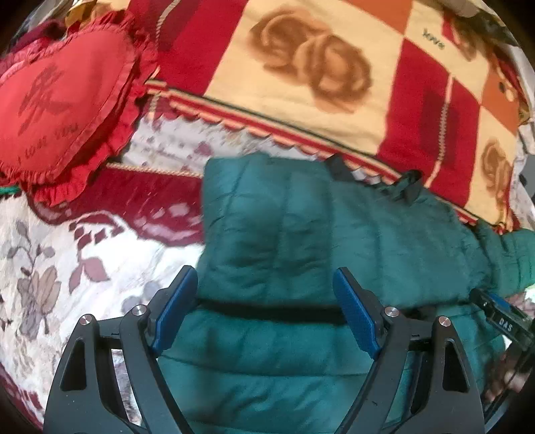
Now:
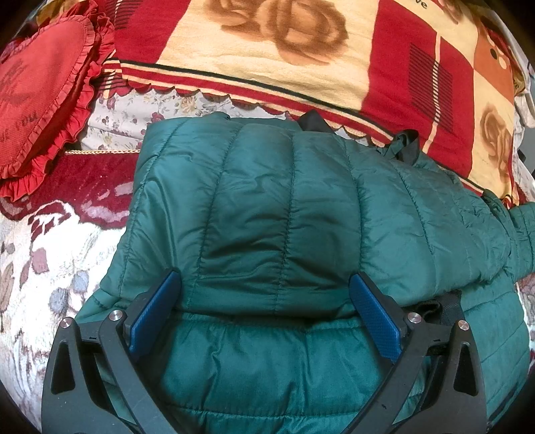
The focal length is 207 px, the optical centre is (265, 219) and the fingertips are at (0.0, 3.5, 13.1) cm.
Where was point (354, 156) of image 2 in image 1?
[371, 202]
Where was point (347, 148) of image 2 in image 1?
[367, 197]
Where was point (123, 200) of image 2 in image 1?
[181, 221]
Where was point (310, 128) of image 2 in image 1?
[335, 170]
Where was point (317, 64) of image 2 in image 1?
[344, 113]
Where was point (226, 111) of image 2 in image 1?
[267, 149]
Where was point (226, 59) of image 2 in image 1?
[268, 101]
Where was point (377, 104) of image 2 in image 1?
[390, 148]
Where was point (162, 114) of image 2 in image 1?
[209, 144]
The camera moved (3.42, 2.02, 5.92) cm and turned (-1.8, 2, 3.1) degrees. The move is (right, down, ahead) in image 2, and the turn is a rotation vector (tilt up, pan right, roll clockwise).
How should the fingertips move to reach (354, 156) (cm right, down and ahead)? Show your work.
Same point in image 1: (371, 202)
Lens distortion: too large to triangulate
Depth ≈ 14.2 cm
Right of the camera ≈ 6.9 cm
Down from the camera ≈ -4.8 cm
From the fingertips = (right, down, depth) - fingertips = (6.9, -4.8, 14.2) - (0.0, 3.5, 13.1) = (6.9, -8.3, 1.1) cm
If I closed now, would that point be between the fingertips? no
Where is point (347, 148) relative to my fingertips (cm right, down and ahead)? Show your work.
Same point in image 1: (367, 197)
Lens distortion: too large to triangulate
Depth ≈ 14.7 cm
Right of the camera ≈ 6.5 cm
Down from the camera ≈ -5.6 cm
From the fingertips = (right, down, depth) - fingertips = (6.5, -5.6, 14.7) - (0.0, 3.5, 13.1) = (6.5, -9.1, 1.6) cm
If I closed now, would that point be between the fingertips? no
